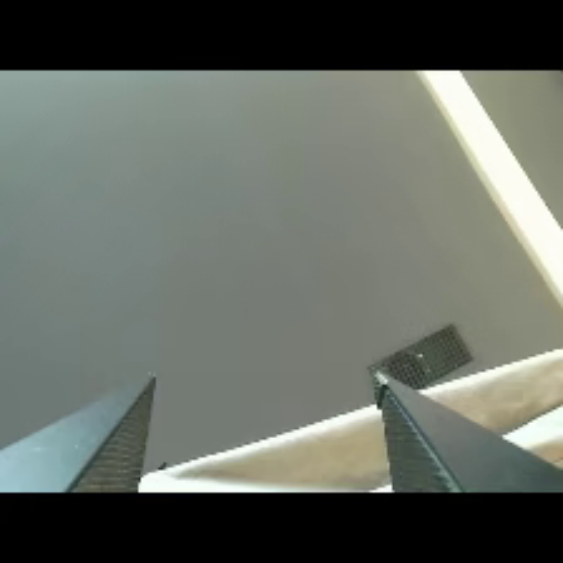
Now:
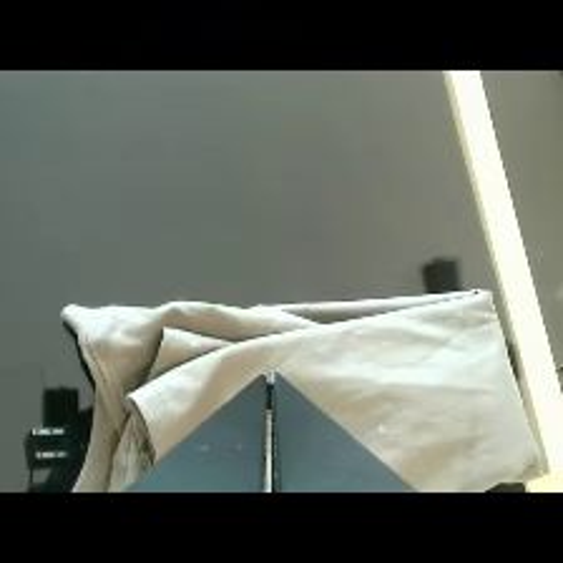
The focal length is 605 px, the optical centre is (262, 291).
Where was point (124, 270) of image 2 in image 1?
out of view
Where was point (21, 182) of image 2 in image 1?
out of view
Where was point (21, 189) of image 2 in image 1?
out of view
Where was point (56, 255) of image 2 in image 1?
out of view
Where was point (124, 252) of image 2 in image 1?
out of view
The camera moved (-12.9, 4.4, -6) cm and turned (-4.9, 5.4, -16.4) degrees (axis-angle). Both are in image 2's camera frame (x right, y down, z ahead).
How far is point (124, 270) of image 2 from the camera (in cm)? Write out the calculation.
In image 1: out of view, so can't triangulate
Estimated depth ≈ 42.1 cm
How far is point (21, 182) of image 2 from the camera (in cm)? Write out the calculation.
In image 1: out of view, so can't triangulate
Estimated depth ≈ 41.0 cm
